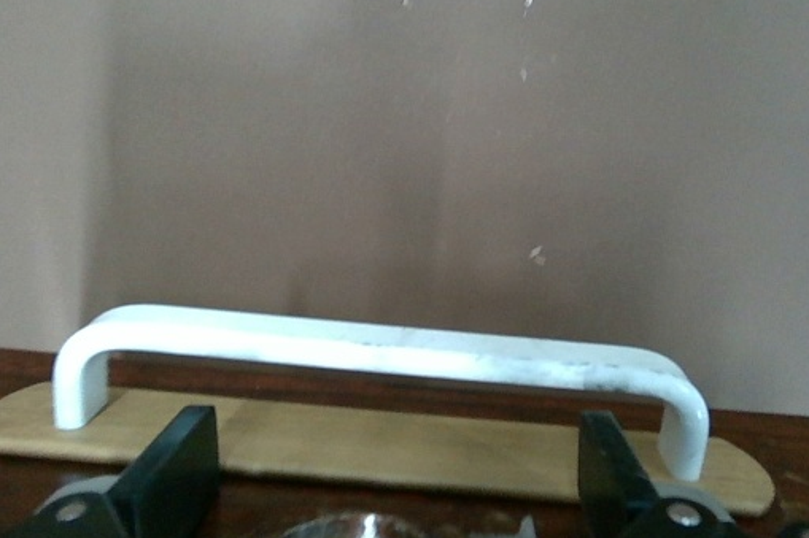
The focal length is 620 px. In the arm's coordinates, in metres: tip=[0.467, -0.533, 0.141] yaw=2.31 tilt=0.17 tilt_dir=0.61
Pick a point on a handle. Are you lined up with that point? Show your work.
Handle: pixel (383, 354)
Spot straight below the gripper: (397, 442)
Gap right in the picture ~ -0.003 m
Gap up in the picture ~ 0.028 m
Picture right, in the arm's axes = (cos(yaw), sin(yaw)) = (cos(2.31), sin(2.31)) = (-0.674, 0.739)
Picture up, in the arm's axes = (-sin(yaw), cos(yaw)) = (-0.739, -0.674)
Move = gap right * picture right + gap up * picture up = -0.003 * (-0.674, 0.739) + 0.028 * (-0.739, -0.674) = (-0.019, -0.021) m
Target = tip + move = (0.467, -0.533) + (-0.019, -0.021) = (0.448, -0.554) m
Length of the move = sqrt((-0.019)**2 + (-0.021)**2) = 0.028 m
Lined up (within 0.02 m)? 0.028 >= 0.02, so no
